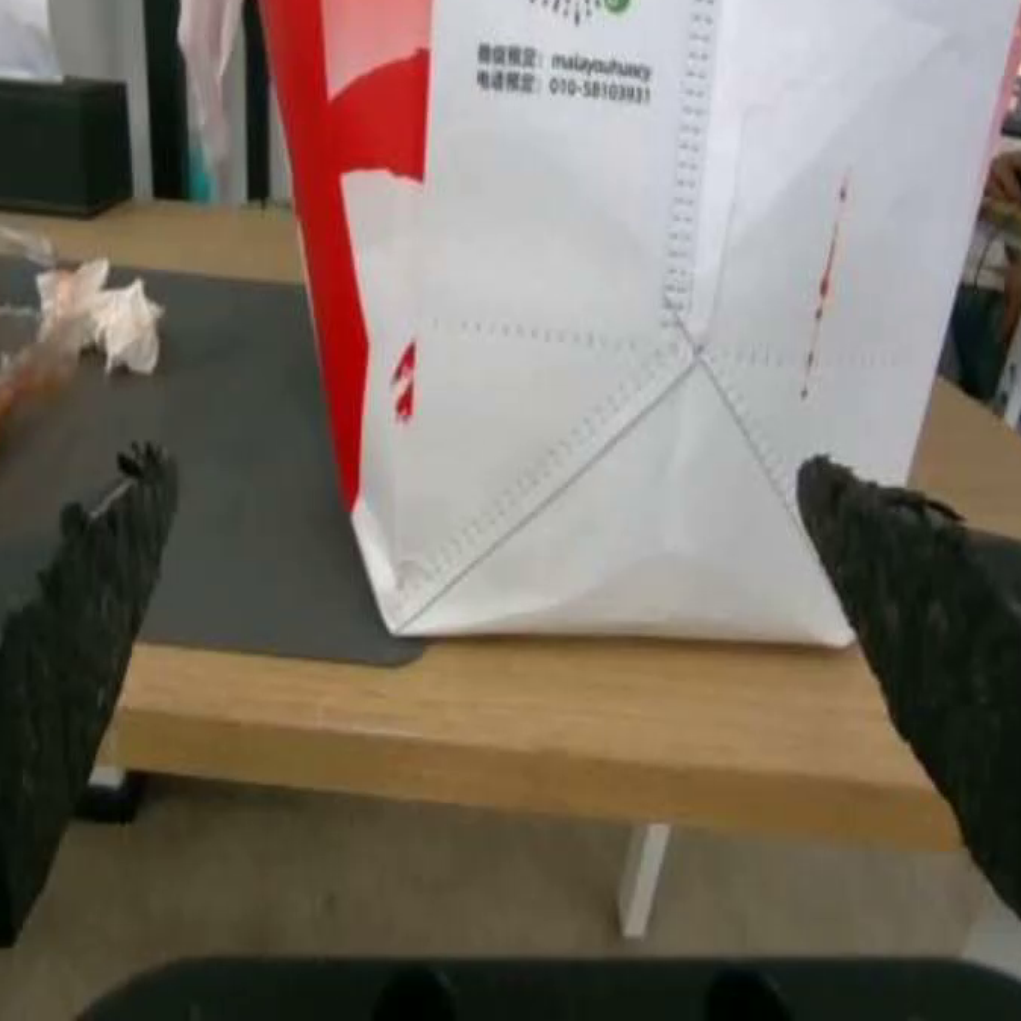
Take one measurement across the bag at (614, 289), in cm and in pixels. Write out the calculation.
True span ~ 25.1 cm
Edge pixels: (309, 289), (955, 289)
Span in the image = 955 - 309 = 646 px
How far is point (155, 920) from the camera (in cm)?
107.0
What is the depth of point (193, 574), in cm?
32.1
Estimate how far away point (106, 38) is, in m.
0.956
